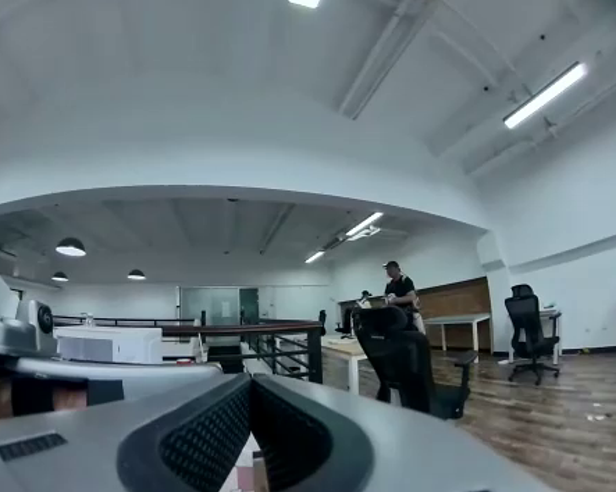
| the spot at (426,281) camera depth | 439 centimeters |
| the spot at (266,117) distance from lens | 206 centimeters |
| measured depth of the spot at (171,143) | 159 centimeters |
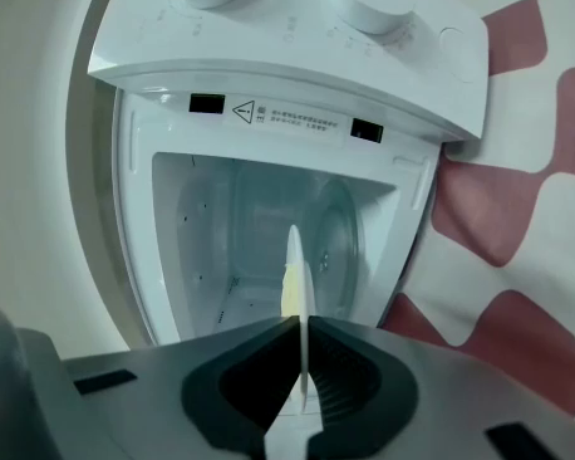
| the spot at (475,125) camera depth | 7 centimeters |
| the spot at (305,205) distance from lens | 39 centimeters |
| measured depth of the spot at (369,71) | 7 centimeters |
